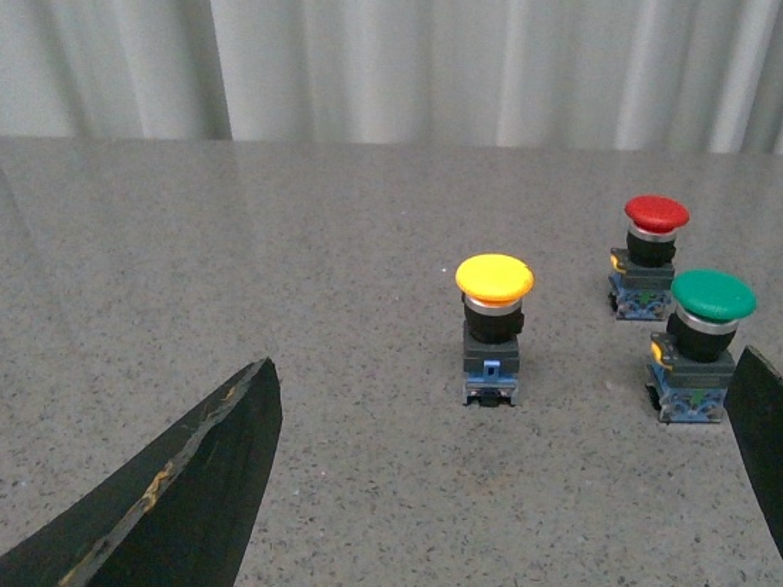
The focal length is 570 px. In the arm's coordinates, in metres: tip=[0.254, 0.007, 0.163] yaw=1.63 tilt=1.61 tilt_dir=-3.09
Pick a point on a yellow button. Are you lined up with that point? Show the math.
Yellow button: at (494, 331)
Where the gripper would land, going straight down: below the picture
Gap right in the picture ≈ 0.020 m
Gap up in the picture ≈ 0.153 m
Picture right, in the arm's axes = (cos(yaw), sin(yaw)) = (cos(1.63), sin(1.63)) = (-0.059, 0.998)
Picture up, in the arm's axes = (-sin(yaw), cos(yaw)) = (-0.998, -0.059)
Move = gap right × picture right + gap up × picture up = 0.020 × (-0.059, 0.998) + 0.153 × (-0.998, -0.059) = (-0.154, 0.011) m
Goal = tip + move = (0.254, 0.007) + (-0.154, 0.011) = (0.100, 0.018) m
Distance to move = √((-0.154)² + 0.011²) = 0.154 m
Lined up (within 0.02 m)? 0.154 ≥ 0.02, so no
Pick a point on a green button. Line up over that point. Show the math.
Green button: at (701, 346)
Where the gripper would land, going straight down: below the picture
Gap right in the picture ≈ 0.118 m
Gap up in the picture ≈ 0.139 m
Picture right, in the arm's axes = (cos(yaw), sin(yaw)) = (cos(1.63), sin(1.63)) = (-0.059, 0.998)
Picture up, in the arm's axes = (-sin(yaw), cos(yaw)) = (-0.998, -0.059)
Move = gap right × picture right + gap up × picture up = 0.118 × (-0.059, 0.998) + 0.139 × (-0.998, -0.059) = (-0.146, 0.110) m
Goal = tip + move = (0.254, 0.007) + (-0.146, 0.110) = (0.108, 0.117) m
Distance to move = √((-0.146)² + 0.110²) = 0.183 m
Already lined up (within 0.02 m)? 0.183 ≥ 0.02, so no
